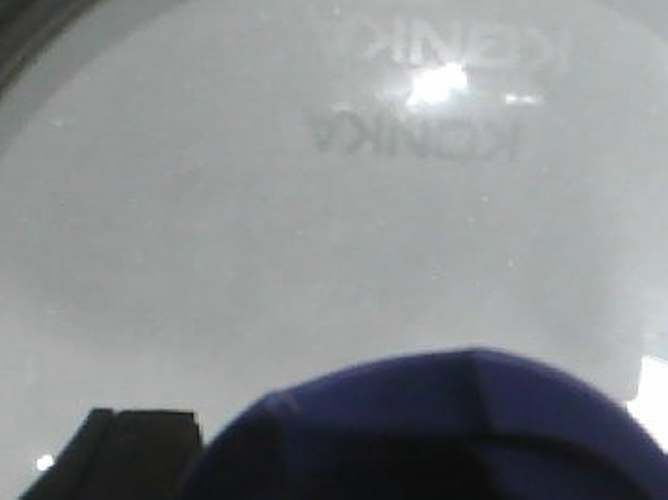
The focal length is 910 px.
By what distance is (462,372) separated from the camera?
0.275 feet

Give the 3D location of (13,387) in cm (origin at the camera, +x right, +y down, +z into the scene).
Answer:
(-5.2, 2.3, 15.7)

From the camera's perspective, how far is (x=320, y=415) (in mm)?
84

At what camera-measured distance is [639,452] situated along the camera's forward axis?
0.084 m

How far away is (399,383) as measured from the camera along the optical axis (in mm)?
84

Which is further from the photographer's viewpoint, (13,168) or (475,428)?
(13,168)

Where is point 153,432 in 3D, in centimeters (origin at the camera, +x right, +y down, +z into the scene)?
(-1.9, 2.0, 10.0)

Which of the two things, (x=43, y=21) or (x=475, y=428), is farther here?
(x=43, y=21)

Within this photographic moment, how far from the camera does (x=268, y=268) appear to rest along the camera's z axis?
0.151 m

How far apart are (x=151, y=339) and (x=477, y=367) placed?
83 millimetres

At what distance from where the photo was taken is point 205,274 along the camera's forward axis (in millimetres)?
152

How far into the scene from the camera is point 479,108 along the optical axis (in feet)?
0.472

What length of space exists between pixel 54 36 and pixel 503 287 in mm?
80

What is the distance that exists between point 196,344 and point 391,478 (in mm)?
74

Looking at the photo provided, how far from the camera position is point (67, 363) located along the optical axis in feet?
0.513

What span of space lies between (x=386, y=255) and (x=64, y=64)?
2.26 inches

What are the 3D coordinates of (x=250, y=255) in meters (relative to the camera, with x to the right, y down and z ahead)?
(-0.013, 0.001, 0.151)

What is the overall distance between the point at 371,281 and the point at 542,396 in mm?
68

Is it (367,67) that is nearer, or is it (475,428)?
(475,428)

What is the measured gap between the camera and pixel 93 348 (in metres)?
0.156
